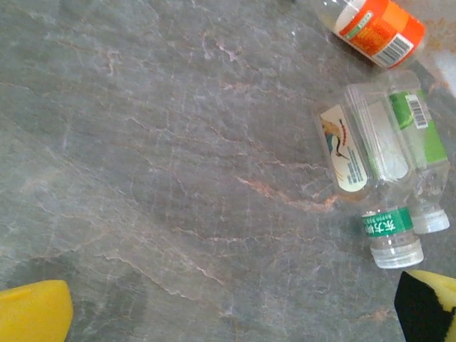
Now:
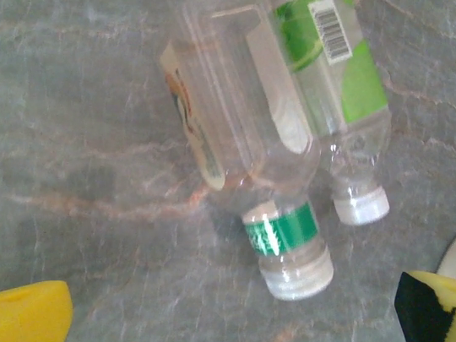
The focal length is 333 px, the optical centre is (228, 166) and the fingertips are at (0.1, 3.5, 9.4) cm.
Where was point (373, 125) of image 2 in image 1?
[441, 166]
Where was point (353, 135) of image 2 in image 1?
[430, 170]
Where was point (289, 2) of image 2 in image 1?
[395, 93]
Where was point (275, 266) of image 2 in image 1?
[383, 246]
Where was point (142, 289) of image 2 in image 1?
[300, 254]
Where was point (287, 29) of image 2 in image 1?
[394, 107]
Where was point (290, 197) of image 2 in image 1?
[396, 202]
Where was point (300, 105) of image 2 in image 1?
[403, 149]
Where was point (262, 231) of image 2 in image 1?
[383, 219]
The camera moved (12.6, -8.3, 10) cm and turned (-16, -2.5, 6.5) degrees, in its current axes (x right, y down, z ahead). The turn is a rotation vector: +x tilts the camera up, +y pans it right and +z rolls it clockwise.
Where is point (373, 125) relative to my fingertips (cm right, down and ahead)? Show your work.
In image 1: (441, 166)
Lens distortion: small
Corrected for the turn = (441, 166) rotated by (16, 2.5, -6.5) degrees = (467, 42)
Shift in x = 467 - 373 = 94 px
Pixels from centre = 467 - 228 = 239 px
Depth = (focal length * move right - pixels from centre * move ahead) / shift = (333 * 12.6 - 239 * 10) / 94 = (4195.8 - 2390) / 94 = 1805.8 / 94 = 19.2 cm
Right of the camera = (x - centre x) * depth / focal length = (373 - 228) * 19.2 / 333 = 8.4 cm
Down from the camera = (y - centre y) * depth / focal length = (125 - 166) * 19.2 / 333 = -2.4 cm
Offset = (right, down, depth) - fingertips = (8.4, -2.4, 19.2) - (0.1, 3.5, 9.4) = (8.3, -5.9, 9.8) cm
Is that point where the fingertips would close? no
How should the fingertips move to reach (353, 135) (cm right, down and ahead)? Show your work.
In image 1: (430, 170)
Lens distortion: small
Corrected for the turn = (430, 170) rotated by (16, 2.5, -6.5) degrees = (454, 48)
Shift in x = 454 - 353 = 101 px
Pixels from centre = 454 - 228 = 226 px
Depth = (focal length * move right - pixels from centre * move ahead) / shift = (333 * 12.6 - 226 * 10) / 101 = (4195.8 - 2260) / 101 = 1935.8 / 101 = 19.2 cm
Right of the camera = (x - centre x) * depth / focal length = (353 - 228) * 19.2 / 333 = 7.2 cm
Down from the camera = (y - centre y) * depth / focal length = (135 - 166) * 19.2 / 333 = -1.8 cm
Offset = (right, down, depth) - fingertips = (7.2, -1.8, 19.2) - (0.1, 3.5, 9.4) = (7.1, -5.3, 9.8) cm
Is that point where the fingertips would close? no
